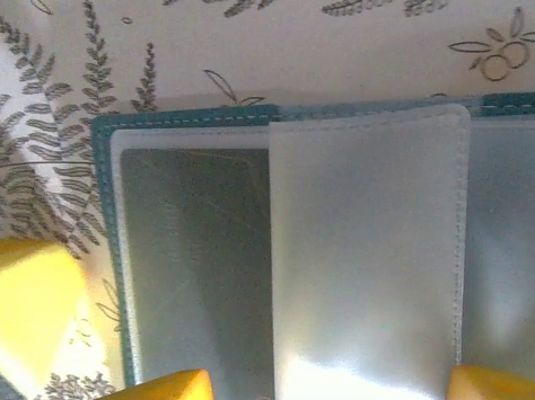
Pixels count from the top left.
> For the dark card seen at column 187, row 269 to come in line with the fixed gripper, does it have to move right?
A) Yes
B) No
A) Yes
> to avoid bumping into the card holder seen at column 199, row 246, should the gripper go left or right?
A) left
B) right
B) right
